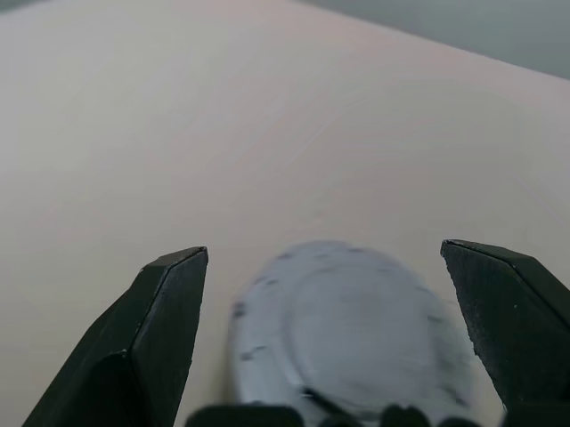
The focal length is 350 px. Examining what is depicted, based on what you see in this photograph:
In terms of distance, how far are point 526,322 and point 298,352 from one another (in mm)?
63

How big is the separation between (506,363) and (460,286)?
2.3 centimetres

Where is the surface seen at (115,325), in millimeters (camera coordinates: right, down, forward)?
(-31, 19, 63)

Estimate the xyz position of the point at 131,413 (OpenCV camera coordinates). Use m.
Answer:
(-0.027, 0.034, 0.061)

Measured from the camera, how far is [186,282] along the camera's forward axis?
0.084 meters

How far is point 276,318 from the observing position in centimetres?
11.7

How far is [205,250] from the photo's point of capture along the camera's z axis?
0.335 feet

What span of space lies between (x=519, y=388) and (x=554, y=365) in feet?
0.035

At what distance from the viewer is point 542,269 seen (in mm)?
73

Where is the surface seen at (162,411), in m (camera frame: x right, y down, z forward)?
(-0.023, 0.036, 0.065)

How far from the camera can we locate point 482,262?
8.4 centimetres

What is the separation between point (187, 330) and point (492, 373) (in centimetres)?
7.2

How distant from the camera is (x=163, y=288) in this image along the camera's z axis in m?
0.071

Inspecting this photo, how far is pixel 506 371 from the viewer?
7.6cm

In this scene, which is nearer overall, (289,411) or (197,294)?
(289,411)

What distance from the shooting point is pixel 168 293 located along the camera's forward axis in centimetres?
7.3

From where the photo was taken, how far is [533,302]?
6.7 cm

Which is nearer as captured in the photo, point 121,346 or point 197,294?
point 121,346

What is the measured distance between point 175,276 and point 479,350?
0.077 m
